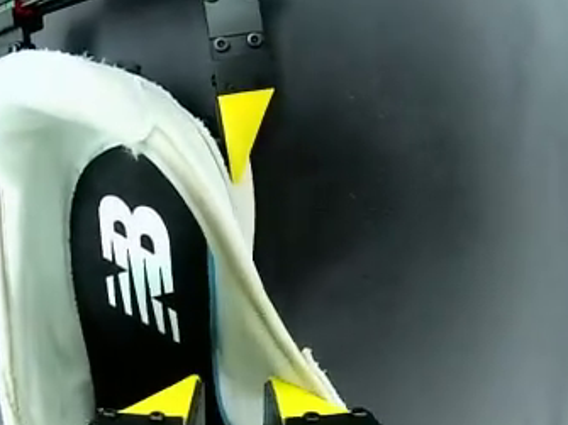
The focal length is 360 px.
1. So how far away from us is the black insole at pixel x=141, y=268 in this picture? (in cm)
12.8
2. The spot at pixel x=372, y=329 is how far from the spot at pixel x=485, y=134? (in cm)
12.4
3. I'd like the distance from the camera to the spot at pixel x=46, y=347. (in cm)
10.0
